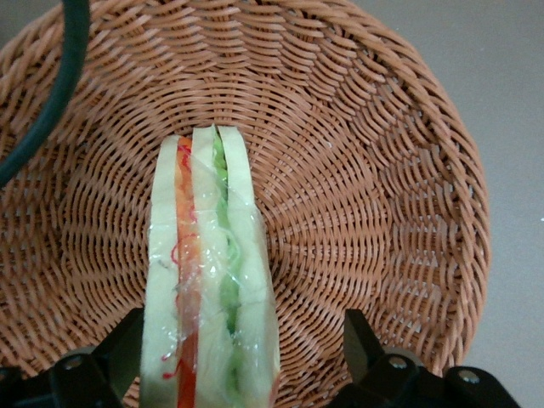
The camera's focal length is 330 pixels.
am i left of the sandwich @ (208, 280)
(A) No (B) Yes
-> A
